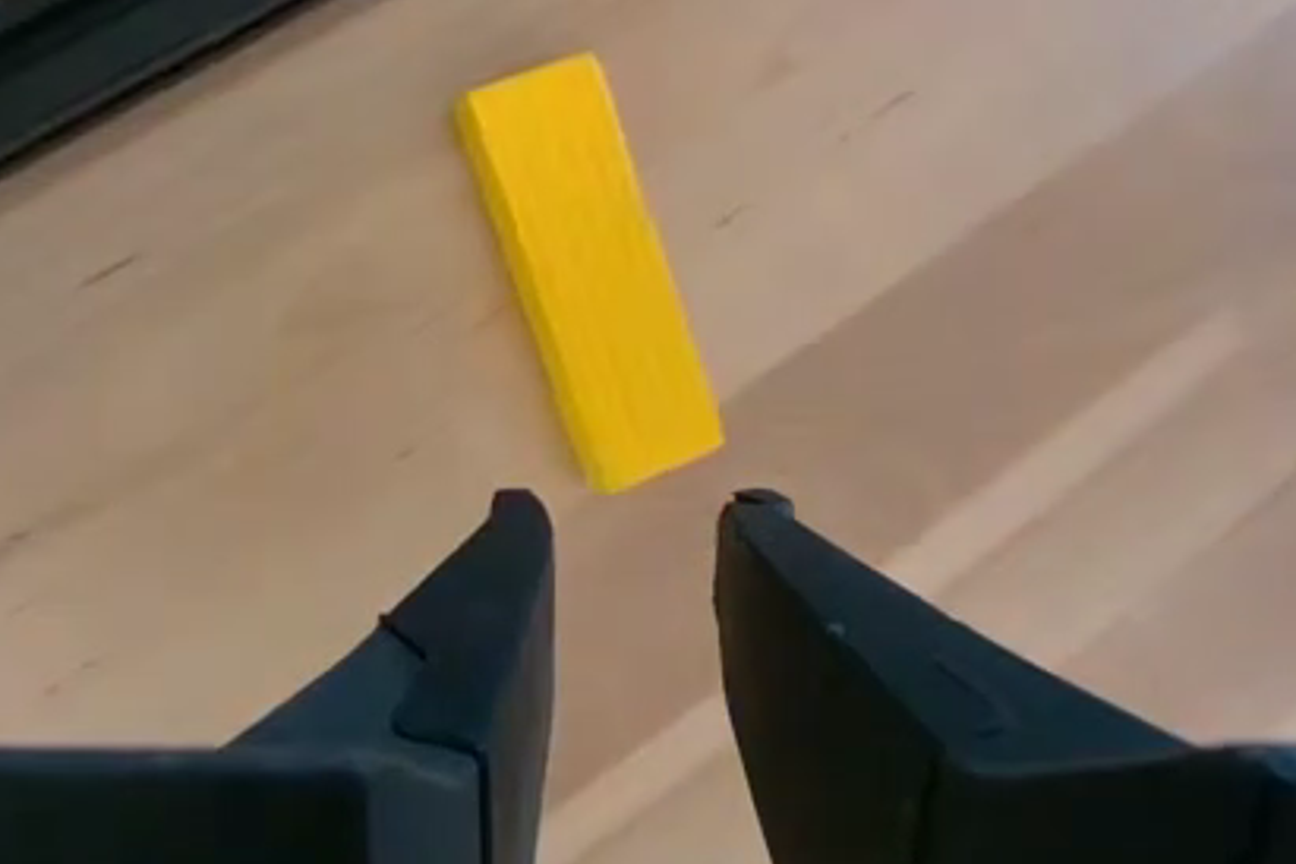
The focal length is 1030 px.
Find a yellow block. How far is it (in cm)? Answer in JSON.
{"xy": [588, 263], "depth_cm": 17.4}
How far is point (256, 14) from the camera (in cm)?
15.9
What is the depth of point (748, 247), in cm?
19.6
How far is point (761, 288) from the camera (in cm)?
19.7
